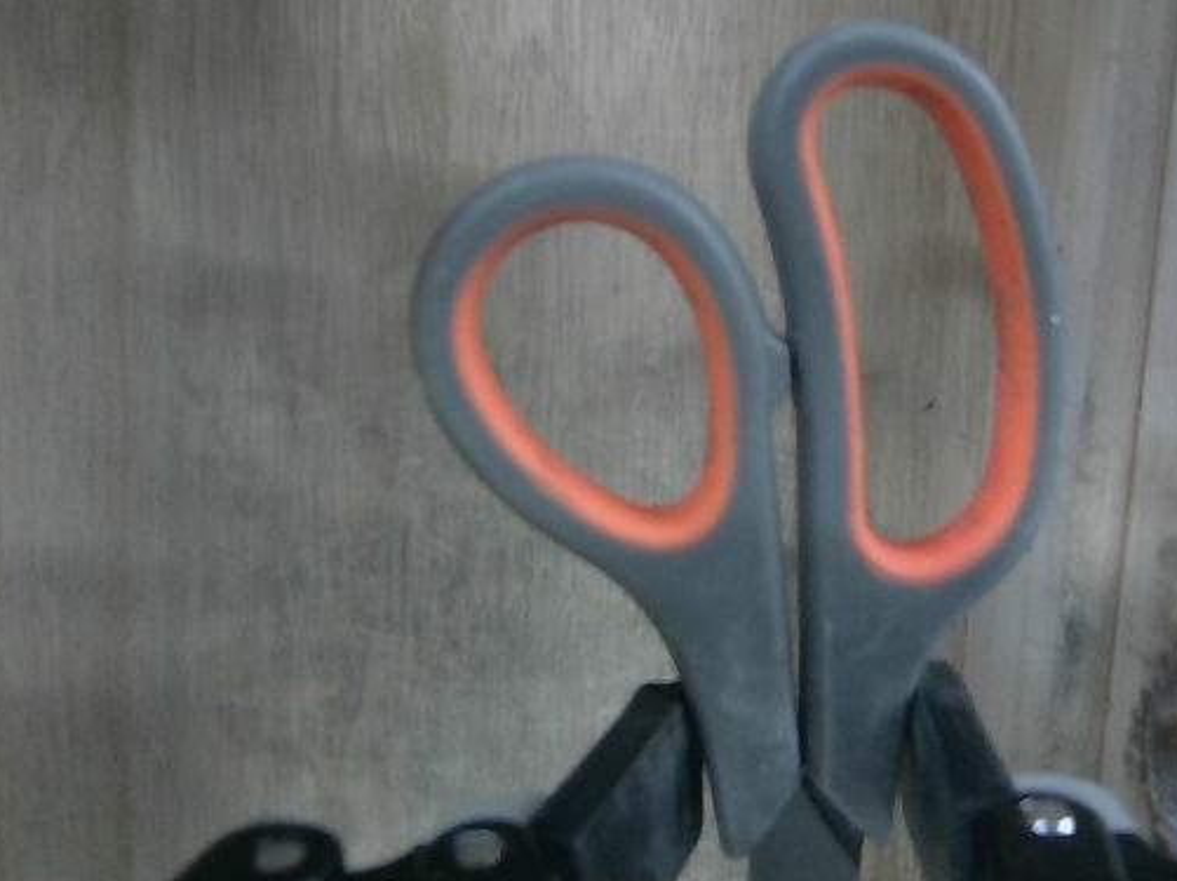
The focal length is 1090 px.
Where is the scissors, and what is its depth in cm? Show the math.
Location: (802, 757)
Opposite edges: (612, 577), (1055, 284)
Size in the image = sqrt((1055 - 612)^2 + (577 - 284)^2) = 531 px
Actual size ≈ 6.9 cm
Distance from the camera = focal length * actual size / size in the image = 1090 * 6.9 / 531 = 14.2 cm
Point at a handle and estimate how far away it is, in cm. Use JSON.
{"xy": [884, 595], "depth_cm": 13.5}
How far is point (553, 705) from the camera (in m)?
0.205
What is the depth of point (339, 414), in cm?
19.0
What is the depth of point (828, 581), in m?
0.134
